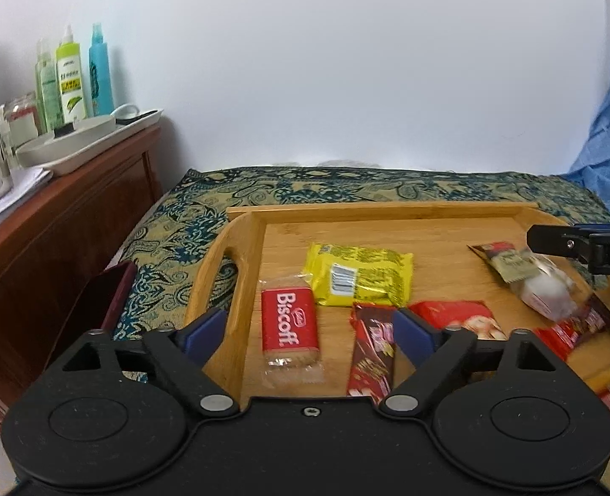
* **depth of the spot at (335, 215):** 34.1 cm
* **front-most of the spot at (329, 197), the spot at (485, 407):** The spot at (485, 407)
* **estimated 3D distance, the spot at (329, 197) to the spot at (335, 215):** 9.1 cm
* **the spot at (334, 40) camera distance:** 48.0 cm
